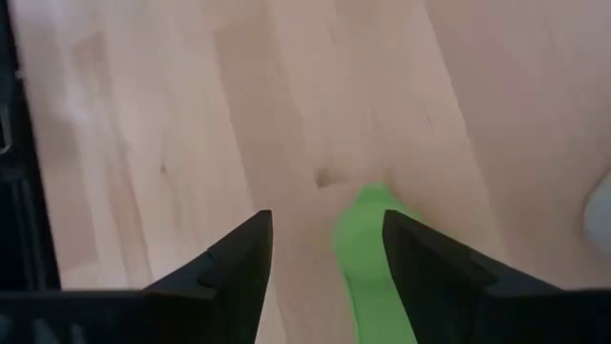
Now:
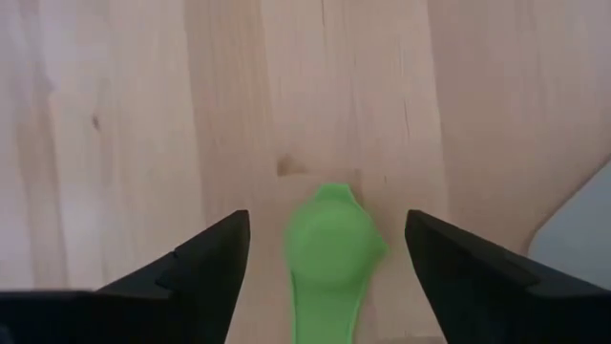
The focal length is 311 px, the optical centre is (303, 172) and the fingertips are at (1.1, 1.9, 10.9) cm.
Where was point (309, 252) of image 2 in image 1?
[356, 251]
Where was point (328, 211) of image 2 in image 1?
[368, 211]
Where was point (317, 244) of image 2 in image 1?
[362, 242]
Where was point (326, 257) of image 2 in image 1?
[372, 254]
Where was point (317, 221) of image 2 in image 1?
[359, 221]
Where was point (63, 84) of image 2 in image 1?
[136, 143]
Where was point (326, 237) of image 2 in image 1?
[369, 235]
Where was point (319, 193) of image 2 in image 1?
[359, 196]
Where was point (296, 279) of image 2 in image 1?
[350, 280]
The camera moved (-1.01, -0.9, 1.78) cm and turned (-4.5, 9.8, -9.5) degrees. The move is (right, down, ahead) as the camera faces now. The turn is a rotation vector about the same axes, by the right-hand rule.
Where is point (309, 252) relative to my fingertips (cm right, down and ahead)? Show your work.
In image 1: (356, 251)
Lens distortion: small
Without the rotation = (356, 251) rotated by (4.5, -9.8, 9.5) degrees = (291, 228)
Disparity in y = 228 - 252 = -24 px
Pixels from centre = 228 - 172 = 56 px
Depth = (focal length × move down - pixels from centre × move ahead) / disparity = (311 × (-0.9) - 56 × 1.78) / (-24) = (-279.9 - 99.68) / (-24) = -379.58 / (-24) = 15.8 cm
Right of the camera = (x - centre x) × depth / focal length = (309 - 303) × 15.8 / 311 = 0.3 cm
Down from the camera = (y - centre y) × depth / focal length = (252 - 172) × 15.8 / 311 = 4.1 cm
From the fingertips = (right, down, depth) - fingertips = (0.3, 4.1, 15.8) - (1.1, 1.9, 10.9) = (-0.8, 2.2, 4.9) cm
If I closed now, would that point be between the fingertips? no
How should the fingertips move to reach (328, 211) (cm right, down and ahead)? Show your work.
In image 1: (368, 211)
Lens distortion: small
Without the rotation = (368, 211) rotated by (4.5, -9.8, 9.5) degrees = (309, 191)
Disparity in y = 191 - 211 = -20 px
Pixels from centre = 191 - 172 = 19 px
Depth = (focal length × move down - pixels from centre × move ahead) / disparity = (311 × (-0.9) - 19 × 1.78) / (-20) = (-279.9 - 33.82) / (-20) = -313.72 / (-20) = 15.7 cm
Right of the camera = (x - centre x) × depth / focal length = (328 - 303) × 15.7 / 311 = 1.3 cm
Down from the camera = (y - centre y) × depth / focal length = (211 - 172) × 15.7 / 311 = 2.0 cm
From the fingertips = (right, down, depth) - fingertips = (1.3, 2.0, 15.7) - (1.1, 1.9, 10.9) = (0.2, 0.1, 4.8) cm
If I closed now, would that point be between the fingertips? no
